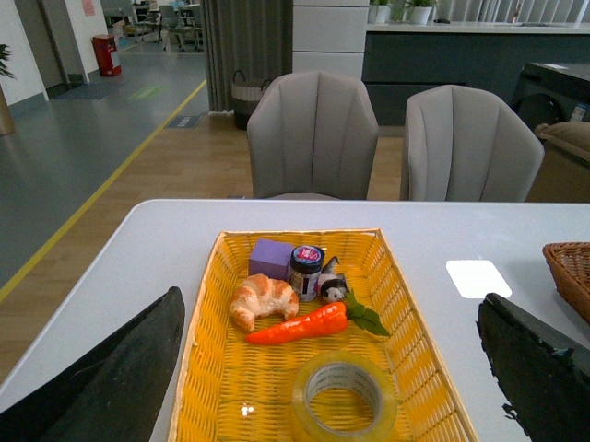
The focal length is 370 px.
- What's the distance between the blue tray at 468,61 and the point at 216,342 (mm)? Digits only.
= Can't see any blue tray
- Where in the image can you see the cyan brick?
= Cyan brick not visible
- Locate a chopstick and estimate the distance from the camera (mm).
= Not in this picture
- Give a pixel on the yellow tray, and its distance along the optical axis in mm.
= 424,368, 415 mm
